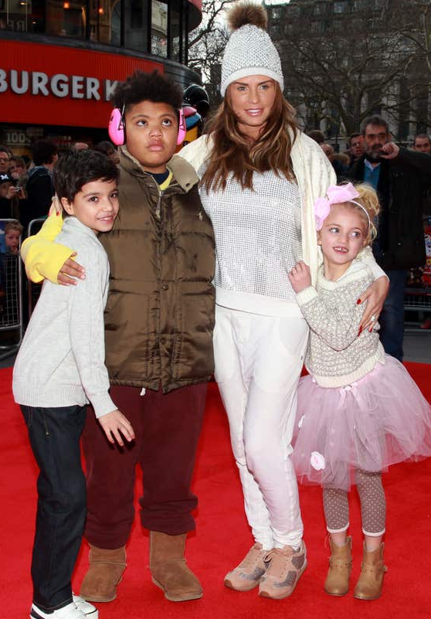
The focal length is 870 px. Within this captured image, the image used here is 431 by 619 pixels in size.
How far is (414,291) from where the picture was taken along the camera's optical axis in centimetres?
977

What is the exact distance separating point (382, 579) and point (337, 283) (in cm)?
125

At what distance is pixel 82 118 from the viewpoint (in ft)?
78.8

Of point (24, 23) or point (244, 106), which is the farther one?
point (24, 23)

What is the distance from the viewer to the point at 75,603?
10.7ft

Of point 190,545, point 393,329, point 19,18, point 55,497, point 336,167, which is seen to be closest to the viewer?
point 55,497

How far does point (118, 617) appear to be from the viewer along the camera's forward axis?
3364mm

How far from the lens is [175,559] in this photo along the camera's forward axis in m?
3.64

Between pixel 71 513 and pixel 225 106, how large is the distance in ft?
5.77

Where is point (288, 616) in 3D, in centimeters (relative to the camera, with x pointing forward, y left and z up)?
(338, -28, -119)

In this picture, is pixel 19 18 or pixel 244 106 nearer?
pixel 244 106

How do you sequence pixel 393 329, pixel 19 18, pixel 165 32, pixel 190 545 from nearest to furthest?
pixel 190 545 → pixel 393 329 → pixel 19 18 → pixel 165 32

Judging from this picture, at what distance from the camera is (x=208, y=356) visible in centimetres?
349

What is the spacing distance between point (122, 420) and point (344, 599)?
1.26 meters

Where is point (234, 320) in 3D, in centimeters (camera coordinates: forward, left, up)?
(347, -8, -4)

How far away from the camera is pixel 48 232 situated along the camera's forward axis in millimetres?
3244

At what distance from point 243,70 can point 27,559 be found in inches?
93.0

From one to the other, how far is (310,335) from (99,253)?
0.98m

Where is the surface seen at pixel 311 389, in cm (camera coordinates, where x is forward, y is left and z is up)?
(364, -40, -33)

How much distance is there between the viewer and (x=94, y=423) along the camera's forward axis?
11.2 feet

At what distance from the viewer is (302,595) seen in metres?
3.58

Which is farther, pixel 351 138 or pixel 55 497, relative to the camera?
pixel 351 138

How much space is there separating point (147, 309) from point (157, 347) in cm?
15
